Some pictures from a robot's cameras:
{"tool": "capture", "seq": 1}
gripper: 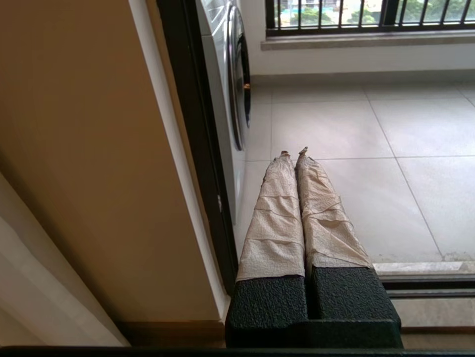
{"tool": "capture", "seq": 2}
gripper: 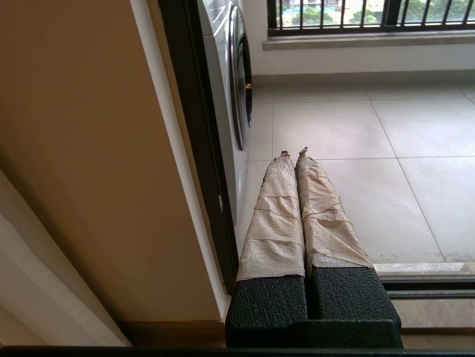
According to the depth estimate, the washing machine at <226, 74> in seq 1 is 90 cm from the camera.
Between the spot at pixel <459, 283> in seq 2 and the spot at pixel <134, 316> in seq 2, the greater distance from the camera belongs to the spot at pixel <459, 283> in seq 2.
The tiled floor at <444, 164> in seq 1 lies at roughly 145 cm from the camera.
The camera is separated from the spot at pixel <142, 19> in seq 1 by 43 cm.
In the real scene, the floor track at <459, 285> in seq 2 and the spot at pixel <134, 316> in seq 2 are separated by 101 cm, point to point.
